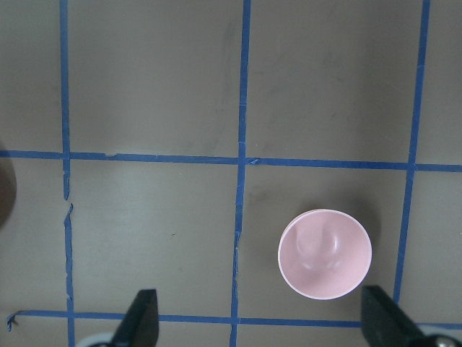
Q1. What's the approach distance from the fingertips to the small pink bowl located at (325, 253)?
A1. About 31.2 centimeters

Q2. Side offset from my fingertips to the small pink bowl?
A2. 11.8 centimeters to the right

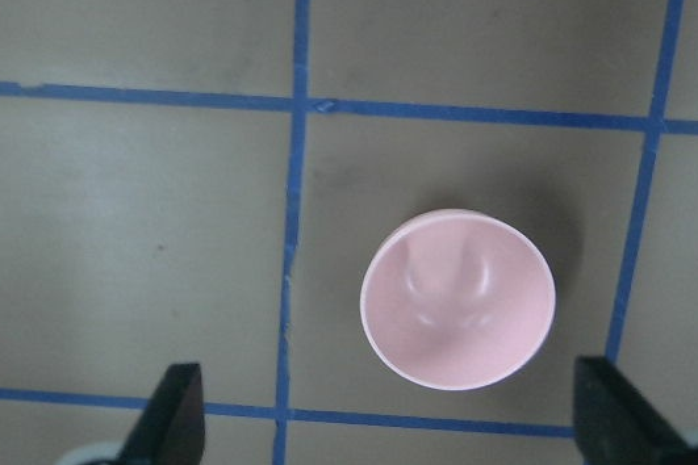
Q3. What's the approach distance from the fingertips to the small pink bowl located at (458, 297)?
A3. About 26.6 centimeters

Q4. Side offset from my fingertips to the small pink bowl?
A4. 7.0 centimeters to the right

